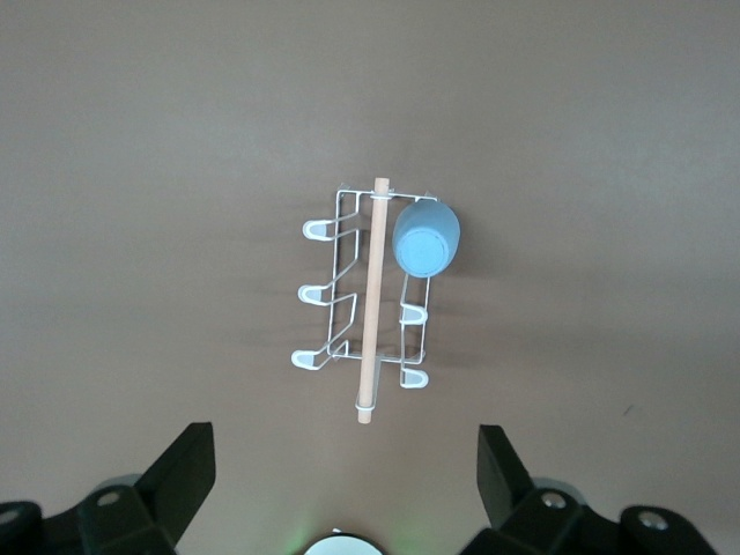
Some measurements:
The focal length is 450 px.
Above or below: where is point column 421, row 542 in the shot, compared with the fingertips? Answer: below
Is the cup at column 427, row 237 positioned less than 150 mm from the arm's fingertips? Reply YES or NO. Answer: NO
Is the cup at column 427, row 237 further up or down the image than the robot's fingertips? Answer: up
